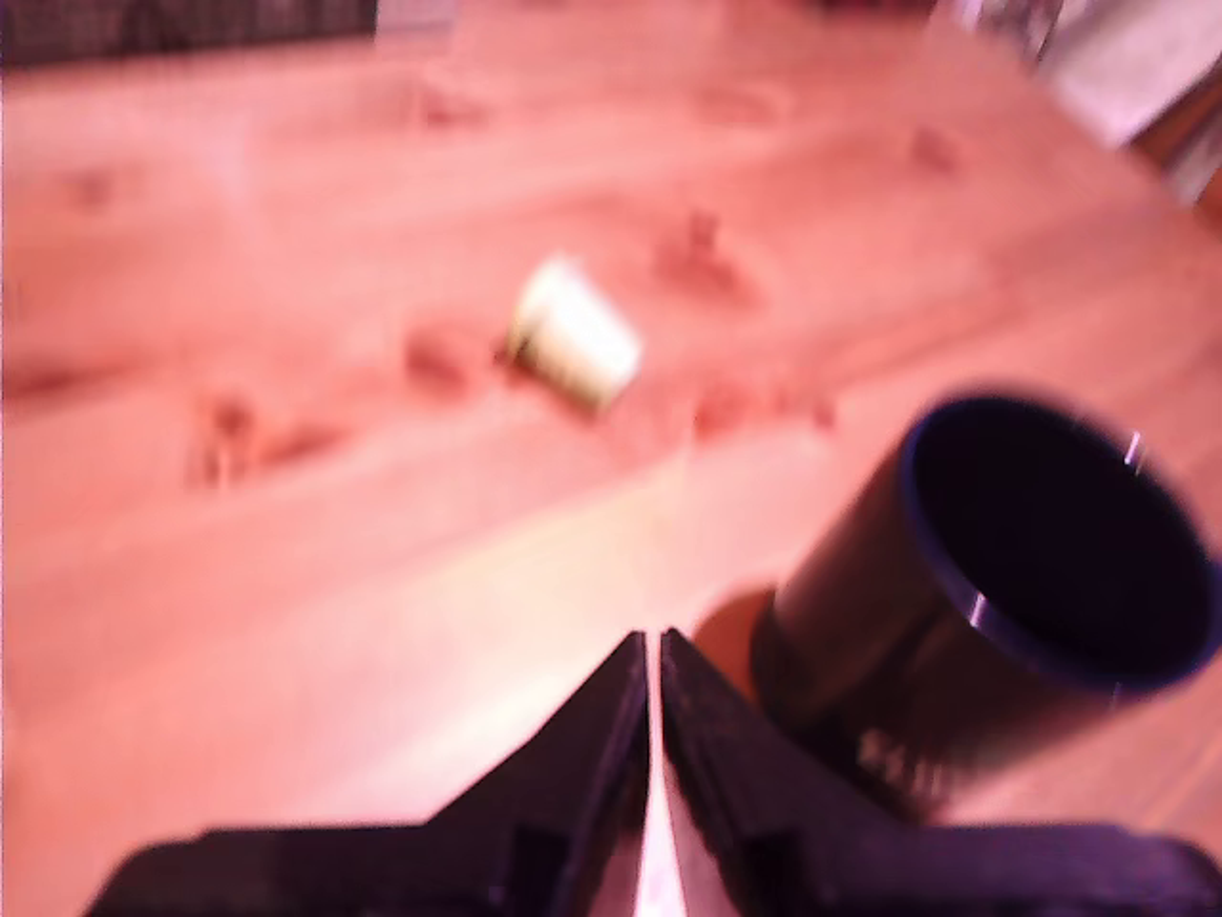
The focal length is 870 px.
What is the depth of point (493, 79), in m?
0.409
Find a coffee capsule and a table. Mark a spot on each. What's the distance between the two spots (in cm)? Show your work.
Coffee capsule: pixel (571, 337), depth ≈ 32.5 cm
Table: pixel (289, 572), depth ≈ 24.4 cm
Offset across the image ≈ 10.8 cm
Depth offset = 32.5 - 24.4 = 8.1 cm
Distance = √(offset across the image² + depth offset²) = √(10.8² + 8.1²) = 13.5 cm
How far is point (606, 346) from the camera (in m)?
0.327
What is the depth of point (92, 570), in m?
0.230
